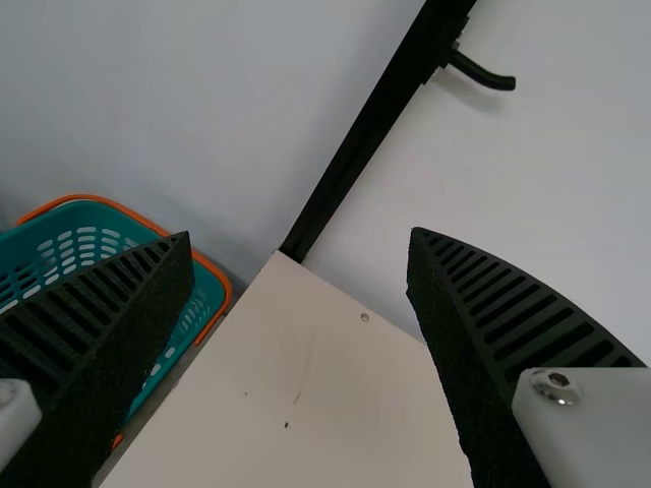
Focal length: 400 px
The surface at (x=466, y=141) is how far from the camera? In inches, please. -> Roughly 18.6 in from the viewpoint.
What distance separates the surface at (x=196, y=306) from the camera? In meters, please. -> Roughly 0.627 m from the viewpoint.
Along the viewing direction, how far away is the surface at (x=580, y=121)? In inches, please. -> 16.5 in or so.
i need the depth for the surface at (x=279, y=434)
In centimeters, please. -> Depth: 44.0 cm.
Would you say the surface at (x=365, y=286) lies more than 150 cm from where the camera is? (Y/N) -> N
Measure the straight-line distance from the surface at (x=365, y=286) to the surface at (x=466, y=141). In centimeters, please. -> Estimated: 28.3 cm.
